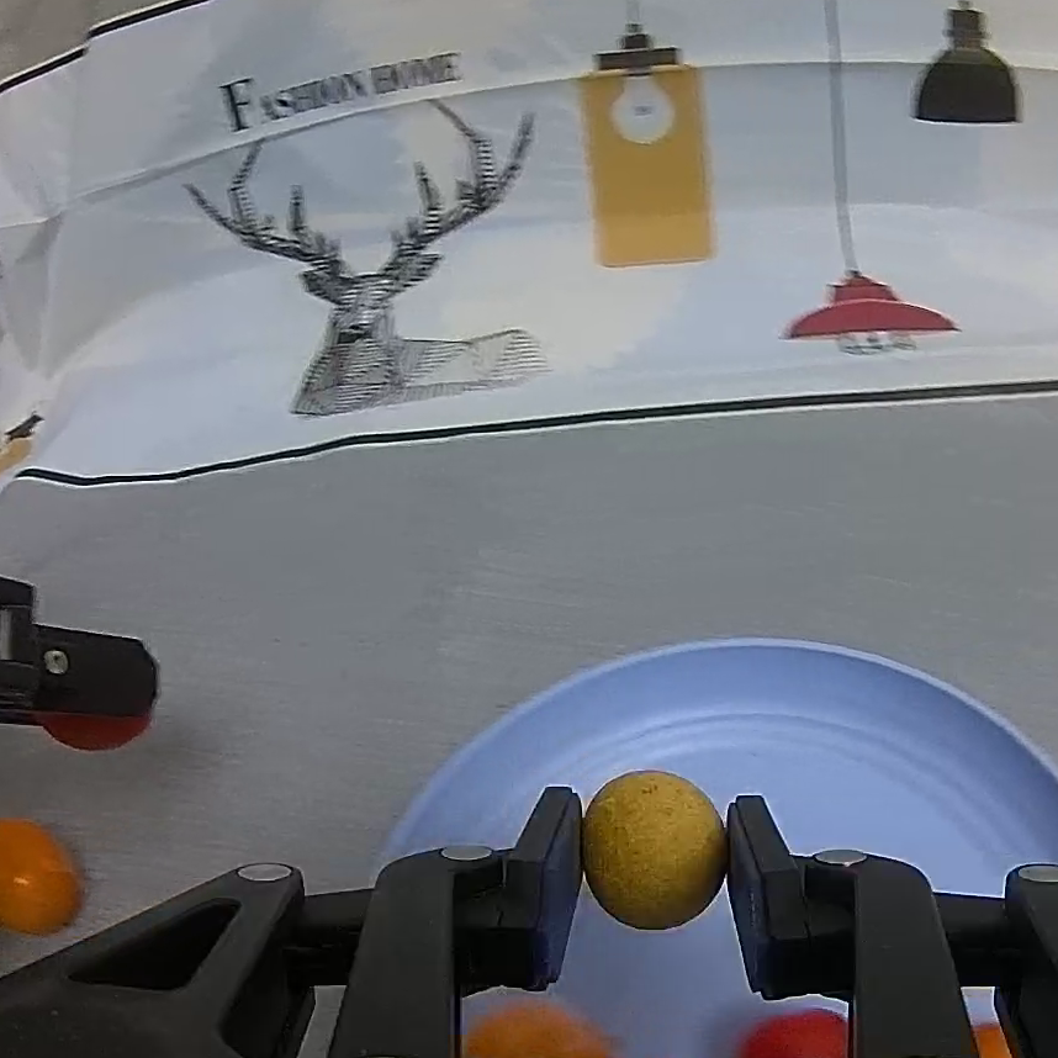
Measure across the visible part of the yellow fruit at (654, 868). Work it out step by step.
True size ≈ 2.4 cm
Opposite edges: (654, 771), (654, 929)
Size in pixels = 929 - 771 = 158 px
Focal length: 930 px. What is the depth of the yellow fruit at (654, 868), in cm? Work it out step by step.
Distance from the camera = focal length × true size / size in pixels = 930 × 2.4 / 158 = 14.1 cm
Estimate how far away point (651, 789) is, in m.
0.134
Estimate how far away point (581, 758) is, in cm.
26.5
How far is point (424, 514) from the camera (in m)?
0.356
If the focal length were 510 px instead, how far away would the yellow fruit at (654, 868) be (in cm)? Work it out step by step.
Distance from the camera = focal length × true size / size in pixels = 510 × 2.4 / 158 = 7.7 cm
